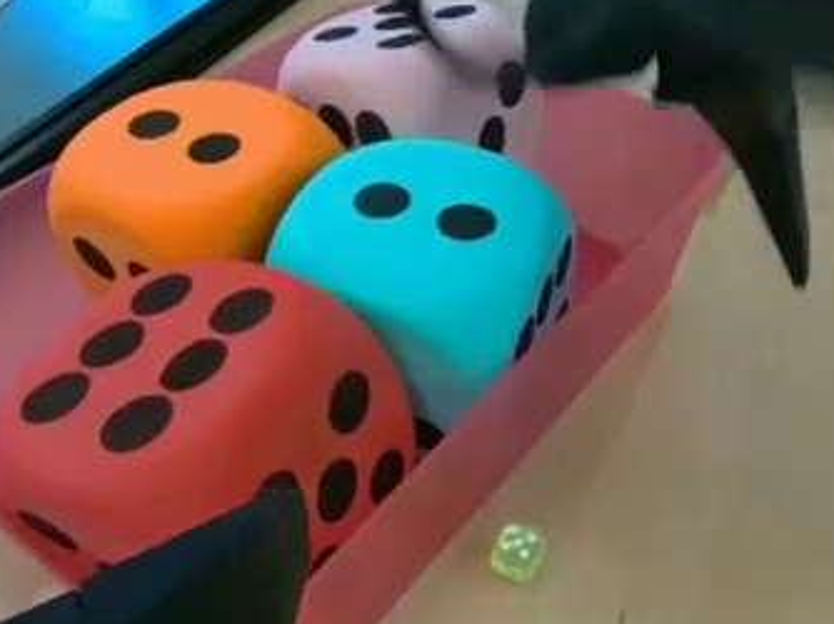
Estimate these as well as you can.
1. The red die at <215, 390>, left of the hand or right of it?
left
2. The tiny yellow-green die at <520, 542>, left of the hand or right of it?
left
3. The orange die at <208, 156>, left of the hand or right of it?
left
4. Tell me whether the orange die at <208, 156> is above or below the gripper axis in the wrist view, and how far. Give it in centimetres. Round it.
4 up
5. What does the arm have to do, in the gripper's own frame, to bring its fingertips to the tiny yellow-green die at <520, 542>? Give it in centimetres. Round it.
1 left, 8 down, 13 forward
